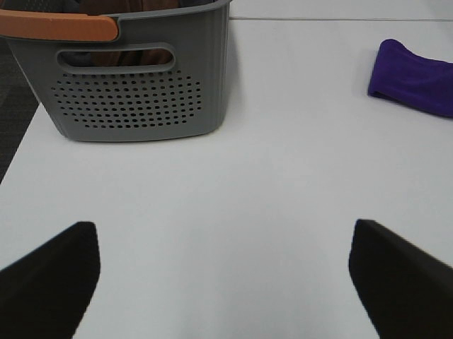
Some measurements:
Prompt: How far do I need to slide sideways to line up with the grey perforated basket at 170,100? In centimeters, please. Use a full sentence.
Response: The arm's lateral step to align the jaws with the grey perforated basket at 170,100 is 6.0 cm to the left.

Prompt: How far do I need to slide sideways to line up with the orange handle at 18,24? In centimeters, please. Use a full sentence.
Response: The arm's lateral step to align the jaws with the orange handle at 18,24 is 18.6 cm to the left.

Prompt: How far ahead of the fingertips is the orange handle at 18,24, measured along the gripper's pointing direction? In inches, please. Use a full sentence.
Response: Measured along the approach axis, the fingertips are short of the orange handle at 18,24 by 9.6 in.

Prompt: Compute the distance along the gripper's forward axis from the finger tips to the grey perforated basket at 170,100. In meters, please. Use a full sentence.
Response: Moving straight along its axis, the tool tip reaches the level of the grey perforated basket at 170,100 after 0.311 m.

